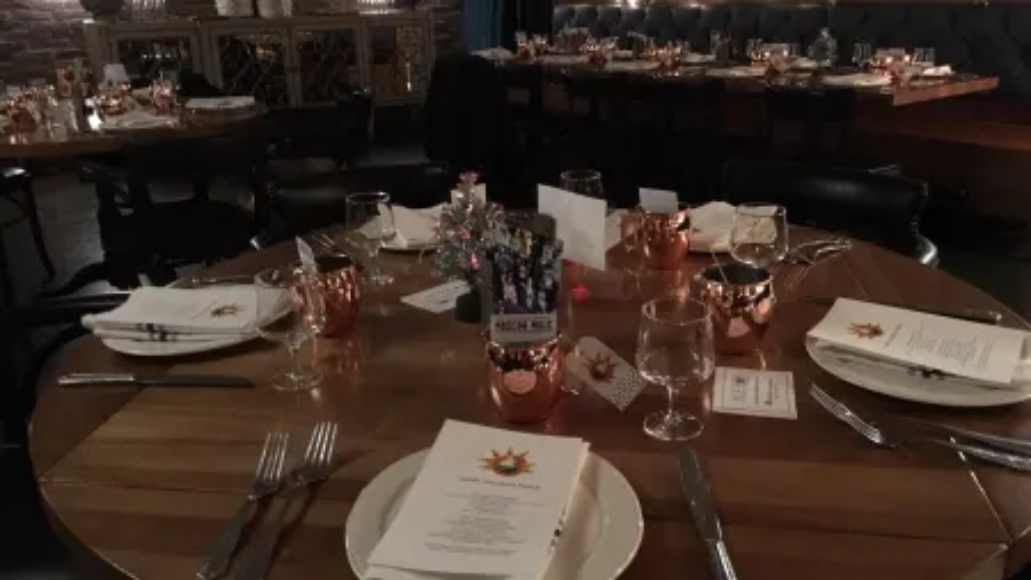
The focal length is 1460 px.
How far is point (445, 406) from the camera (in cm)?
155.3
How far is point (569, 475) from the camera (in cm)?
137.8
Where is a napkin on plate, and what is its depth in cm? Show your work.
Pixel: (182, 315)
Edges: (83, 322), (285, 296)
Apparent span = sqrt((285 - 83)^2 + (322 - 296)^2) = 204 px
Actual span: about 24.5 cm
Distance from the camera = focal length * actual span / apparent span = 1460 * 24.5 / 204 = 175.3 cm
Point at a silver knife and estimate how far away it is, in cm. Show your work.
Pixel: (154, 381)
Edges: (58, 379), (253, 383)
Apparent span = sqrt((253 - 58)^2 + (383 - 379)^2) = 195 px
Actual span: about 21.6 cm
Distance from the camera = focal length * actual span / apparent span = 1460 * 21.6 / 195 = 161.7 cm
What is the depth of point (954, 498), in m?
1.361
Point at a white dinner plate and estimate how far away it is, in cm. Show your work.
Pixel: (172, 345)
Edges: (104, 345), (257, 335)
Apparent span = sqrt((257 - 104)^2 + (345 - 335)^2) = 153 px
Actual span: about 17.9 cm
Distance from the camera = focal length * actual span / apparent span = 1460 * 17.9 / 153 = 170.8 cm
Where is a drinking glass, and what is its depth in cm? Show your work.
Pixel: (674, 358)
Edges: (672, 439), (677, 299)
Apparent span = sqrt((677 - 672)^2 + (439 - 299)^2) = 140 px
Actual span: about 14.4 cm
Distance from the camera = focal length * actual span / apparent span = 1460 * 14.4 / 140 = 150.2 cm
